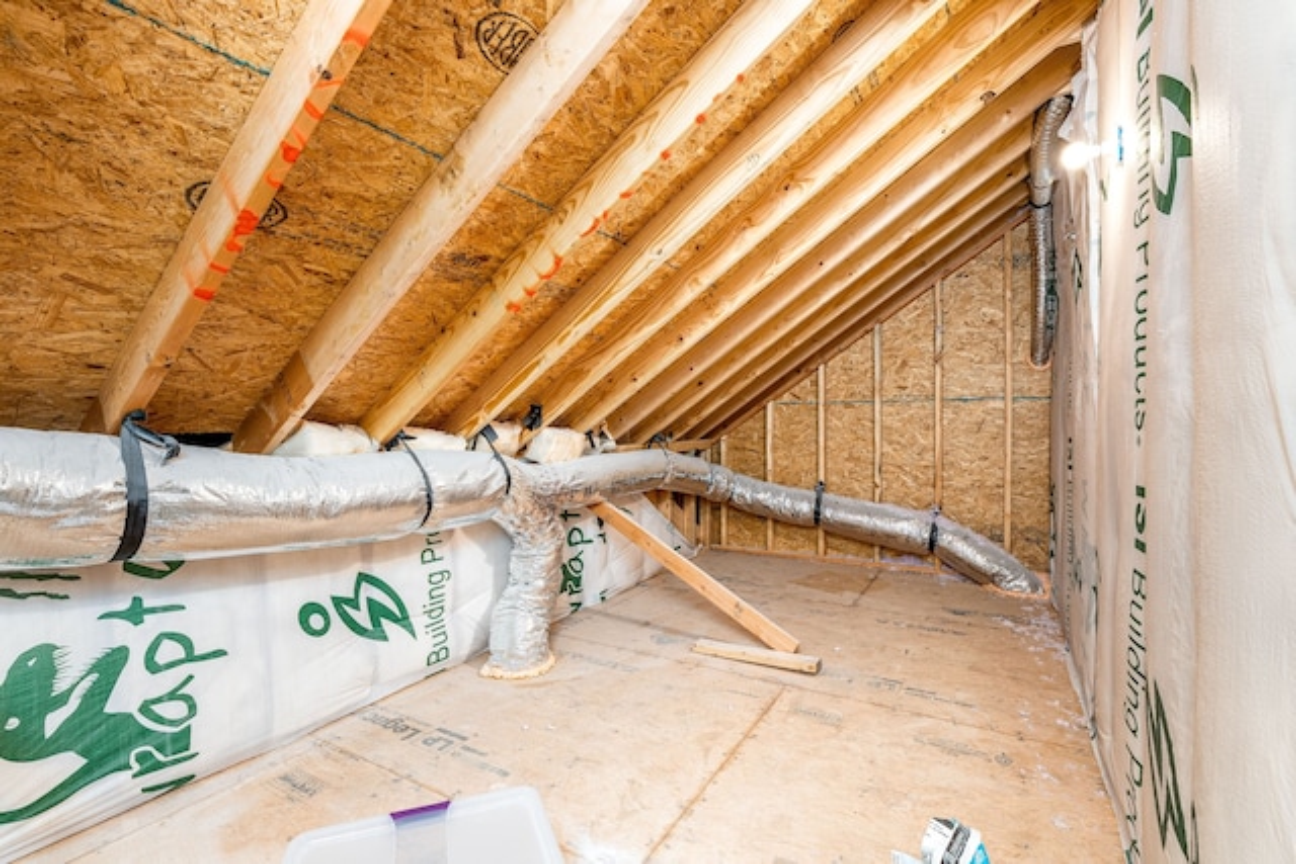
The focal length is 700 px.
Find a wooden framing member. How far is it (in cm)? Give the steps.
Pixel: (841, 239)
Endpoints: (578, 421), (1076, 49)
Size in pixels = sqrt((1076 - 578)^2 + (421 - 49)^2) = 622 px
Actual size: about 242.0 cm
Distance = focal length * actual size / size in pixels = 700 * 242.0 / 622 = 272.3 cm
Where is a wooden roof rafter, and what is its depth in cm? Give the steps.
Pixel: (837, 219)
Endpoints: (565, 421), (1076, 5)
Size in pixels = sqrt((1076 - 565)^2 + (421 - 5)^2) = 659 px
Actual size: about 242.4 cm
Distance = focal length * actual size / size in pixels = 700 * 242.4 / 659 = 257.5 cm
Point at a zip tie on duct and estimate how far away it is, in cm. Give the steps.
Pixel: (138, 480)
Endpoints: (126, 559), (142, 411)
Size in pixels = sqrt((142 - 126)^2 + (559 - 411)^2) = 149 px
Actual size: about 36.6 cm
Distance = focal length * actual size / size in pixels = 700 * 36.6 / 149 = 171.9 cm
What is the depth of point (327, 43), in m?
1.328
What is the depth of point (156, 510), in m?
1.743
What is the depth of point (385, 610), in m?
2.493
